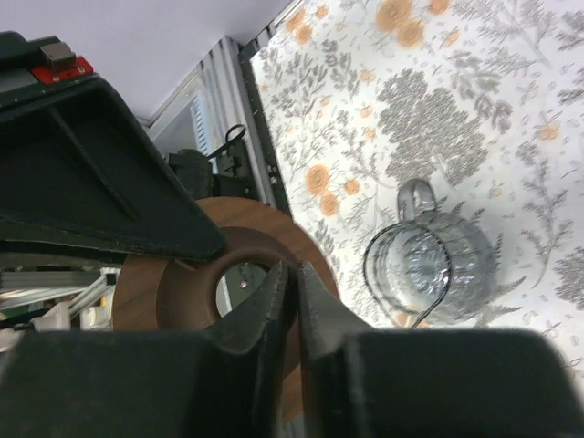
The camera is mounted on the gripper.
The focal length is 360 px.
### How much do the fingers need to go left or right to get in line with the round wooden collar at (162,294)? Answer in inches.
2.0 inches to the left

